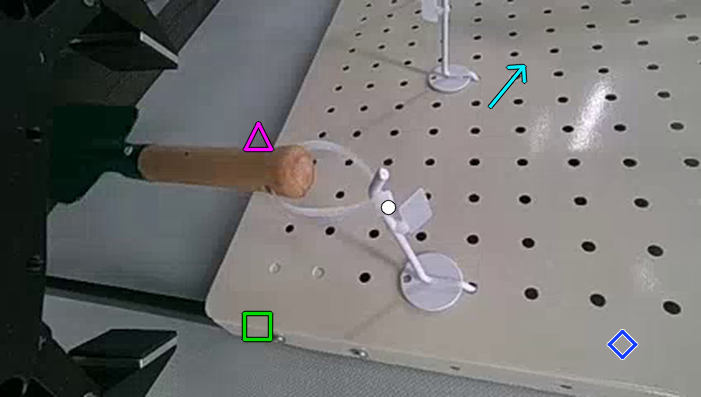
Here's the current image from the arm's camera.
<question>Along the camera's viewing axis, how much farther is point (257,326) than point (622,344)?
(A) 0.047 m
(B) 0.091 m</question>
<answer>(A)</answer>
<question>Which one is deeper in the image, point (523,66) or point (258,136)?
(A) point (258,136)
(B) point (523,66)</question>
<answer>(A)</answer>
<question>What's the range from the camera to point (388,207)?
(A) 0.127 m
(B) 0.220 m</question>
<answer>(A)</answer>
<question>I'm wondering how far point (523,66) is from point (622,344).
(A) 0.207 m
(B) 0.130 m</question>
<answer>(A)</answer>
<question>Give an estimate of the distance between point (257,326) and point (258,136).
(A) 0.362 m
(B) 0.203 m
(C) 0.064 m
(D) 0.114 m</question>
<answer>(B)</answer>
